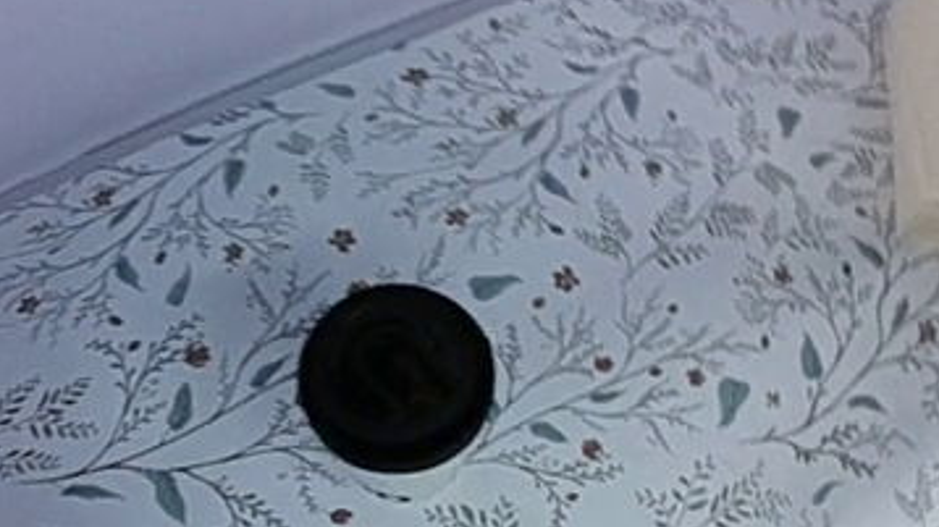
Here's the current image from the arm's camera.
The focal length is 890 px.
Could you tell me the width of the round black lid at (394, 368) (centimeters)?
8.4 centimeters
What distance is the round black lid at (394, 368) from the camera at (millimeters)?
388 millimeters
